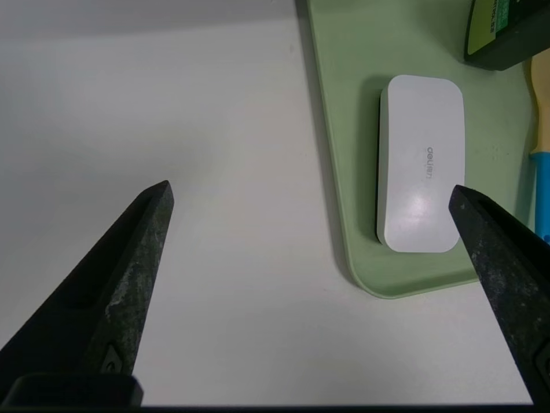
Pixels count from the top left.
Is the white case's width under 4 in? Answer in JSON.
=> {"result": true}
What would the white case measure tip to tip in inches? No need to be exact. Answer in JSON.
=> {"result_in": 5}
How far away does the white case sit from the point where this was shot in inches? No need to be exact. Answer in JSON.
=> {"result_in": 10}
